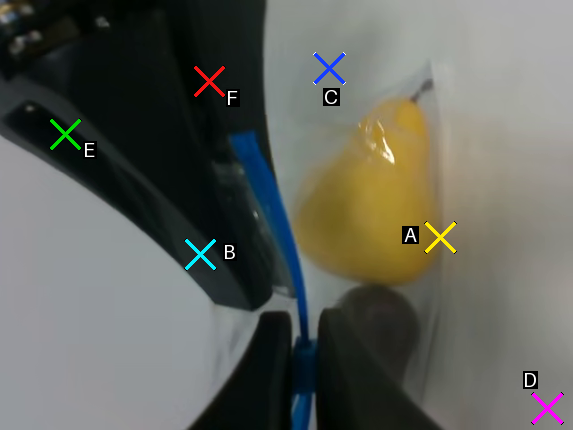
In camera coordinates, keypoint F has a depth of 10.5 cm.
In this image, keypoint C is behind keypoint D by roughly 12.6 cm.
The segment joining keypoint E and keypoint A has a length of 16.2 cm.
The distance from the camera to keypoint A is 23.2 cm.
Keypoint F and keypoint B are 4.0 cm apart.
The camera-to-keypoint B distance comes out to 12.4 cm.
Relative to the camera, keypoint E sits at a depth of 12.1 cm.
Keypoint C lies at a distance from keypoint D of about 22.3 cm.
